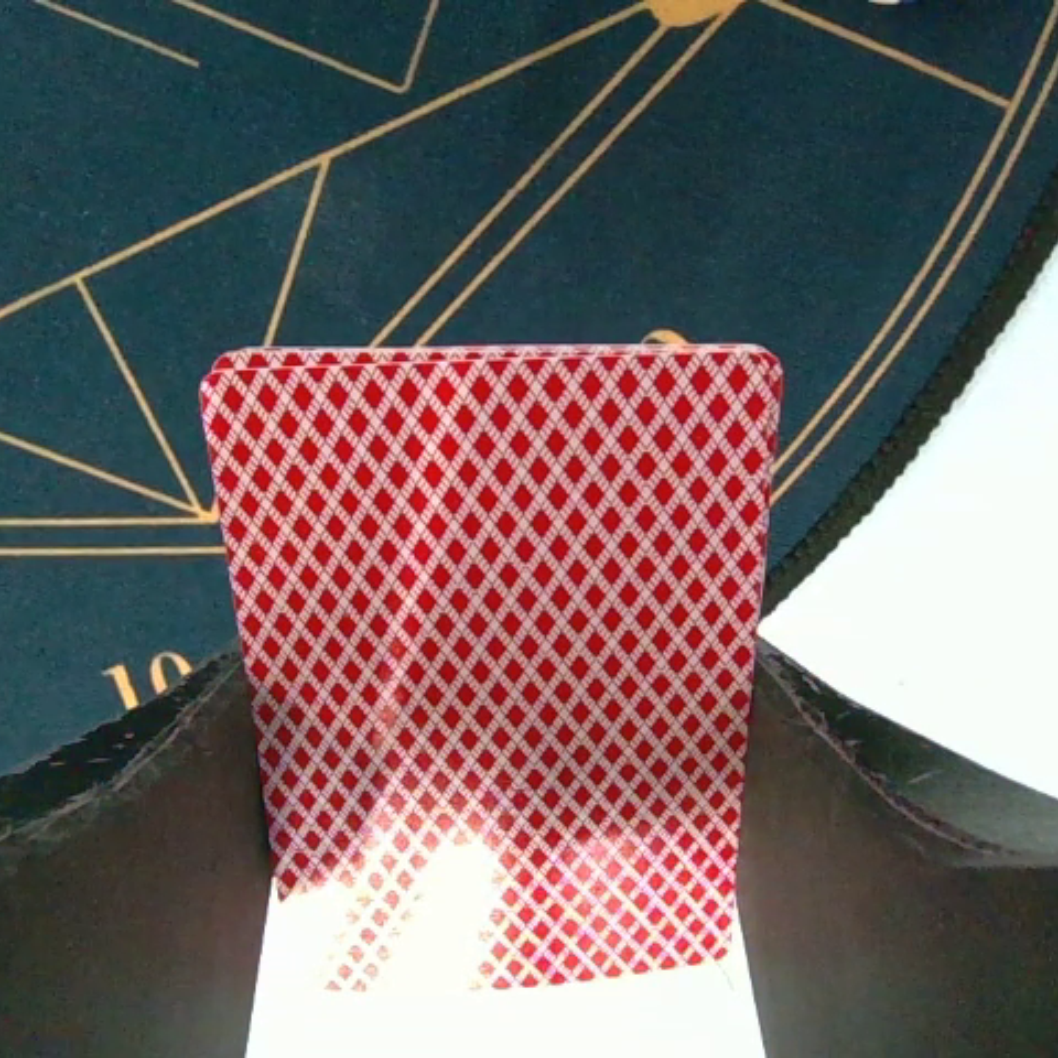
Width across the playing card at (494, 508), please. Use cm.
approx. 6.1cm
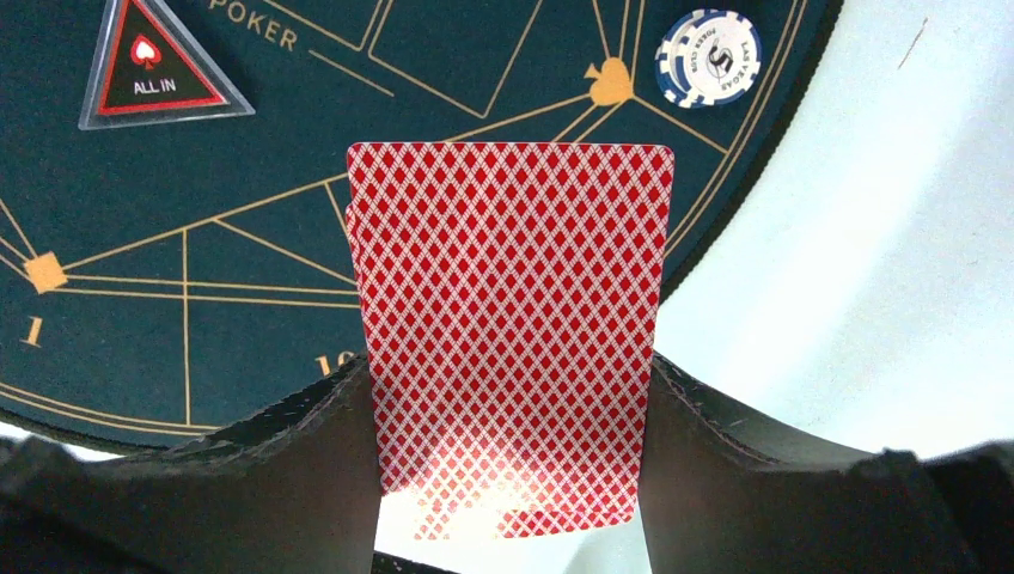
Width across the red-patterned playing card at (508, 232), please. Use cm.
approx. 6.2cm
